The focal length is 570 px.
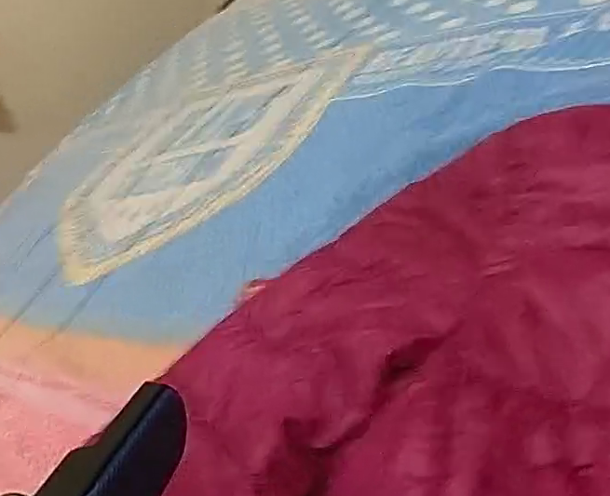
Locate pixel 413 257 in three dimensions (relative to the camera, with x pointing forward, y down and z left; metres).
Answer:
(0.250, 0.004, -0.047)

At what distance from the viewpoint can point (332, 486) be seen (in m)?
0.183

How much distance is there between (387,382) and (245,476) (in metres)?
0.061

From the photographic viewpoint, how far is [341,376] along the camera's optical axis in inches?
8.16

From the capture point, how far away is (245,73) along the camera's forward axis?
27.92 inches

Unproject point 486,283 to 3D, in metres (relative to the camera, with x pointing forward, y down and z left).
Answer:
(0.215, 0.014, -0.070)

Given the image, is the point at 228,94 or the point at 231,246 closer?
the point at 231,246

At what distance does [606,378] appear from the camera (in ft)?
0.535

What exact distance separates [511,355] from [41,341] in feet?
1.194

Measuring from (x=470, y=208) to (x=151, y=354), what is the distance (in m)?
0.206

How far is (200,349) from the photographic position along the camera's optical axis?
284mm

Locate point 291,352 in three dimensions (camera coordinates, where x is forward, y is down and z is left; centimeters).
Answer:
(23.2, 4.2, 0.6)

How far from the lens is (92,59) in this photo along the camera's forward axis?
1800mm

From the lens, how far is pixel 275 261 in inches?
13.72

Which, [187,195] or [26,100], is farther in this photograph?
[26,100]

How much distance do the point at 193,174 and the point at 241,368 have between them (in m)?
0.301

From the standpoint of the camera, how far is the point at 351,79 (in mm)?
523

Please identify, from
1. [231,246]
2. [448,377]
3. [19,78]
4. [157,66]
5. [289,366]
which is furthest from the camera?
[19,78]

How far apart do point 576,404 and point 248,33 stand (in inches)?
33.82

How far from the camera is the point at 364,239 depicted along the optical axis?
28.7 centimetres

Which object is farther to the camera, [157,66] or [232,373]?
[157,66]

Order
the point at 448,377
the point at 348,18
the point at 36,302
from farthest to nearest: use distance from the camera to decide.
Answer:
the point at 348,18 > the point at 36,302 > the point at 448,377

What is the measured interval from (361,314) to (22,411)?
0.268 metres
